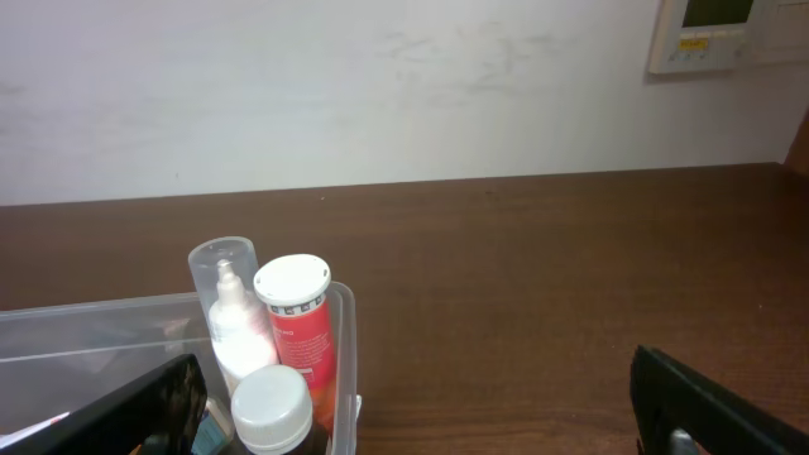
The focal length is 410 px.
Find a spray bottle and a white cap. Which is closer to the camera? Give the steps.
Spray bottle: pixel (231, 315), depth ≈ 19.7 cm
White cap: pixel (271, 406), depth ≈ 15.7 cm
Comparison: 15.7 < 19.7
Closer to the camera: white cap
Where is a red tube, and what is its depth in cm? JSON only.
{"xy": [298, 341], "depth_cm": 18.8}
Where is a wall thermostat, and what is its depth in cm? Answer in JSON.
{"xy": [727, 32], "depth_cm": 53.2}
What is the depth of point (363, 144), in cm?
60.9
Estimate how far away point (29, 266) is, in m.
0.483
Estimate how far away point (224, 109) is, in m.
0.581
